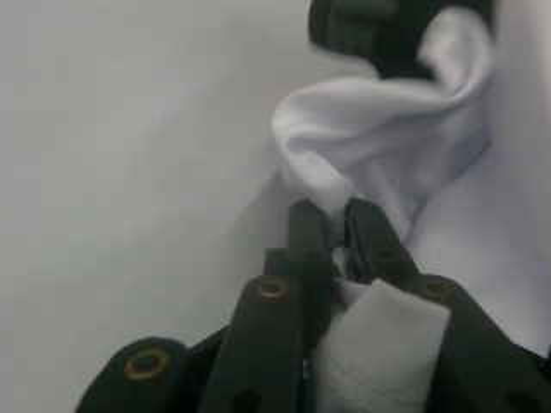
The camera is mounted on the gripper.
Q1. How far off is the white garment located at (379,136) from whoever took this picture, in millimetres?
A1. 125 millimetres

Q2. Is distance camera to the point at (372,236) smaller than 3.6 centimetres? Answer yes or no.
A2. no

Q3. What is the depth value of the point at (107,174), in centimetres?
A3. 12.4 centimetres

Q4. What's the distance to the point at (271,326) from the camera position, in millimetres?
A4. 62 millimetres

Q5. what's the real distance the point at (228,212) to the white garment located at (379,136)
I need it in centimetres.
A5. 5.9 centimetres

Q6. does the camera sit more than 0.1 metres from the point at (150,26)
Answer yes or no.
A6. yes

